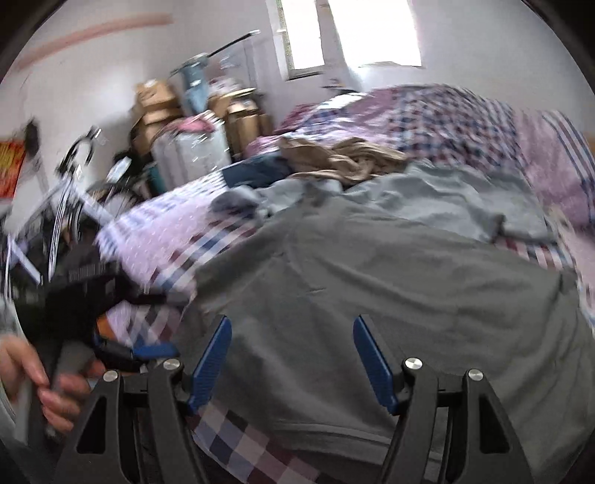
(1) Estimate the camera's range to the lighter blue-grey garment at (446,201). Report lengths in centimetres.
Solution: ~38 centimetres
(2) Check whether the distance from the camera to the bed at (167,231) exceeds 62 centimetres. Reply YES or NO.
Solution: NO
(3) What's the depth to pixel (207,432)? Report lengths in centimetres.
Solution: ~16 centimetres
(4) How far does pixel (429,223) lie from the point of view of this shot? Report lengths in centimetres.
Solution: ~32 centimetres
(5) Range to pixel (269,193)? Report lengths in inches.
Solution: ~15 inches
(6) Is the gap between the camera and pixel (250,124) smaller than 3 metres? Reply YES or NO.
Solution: YES
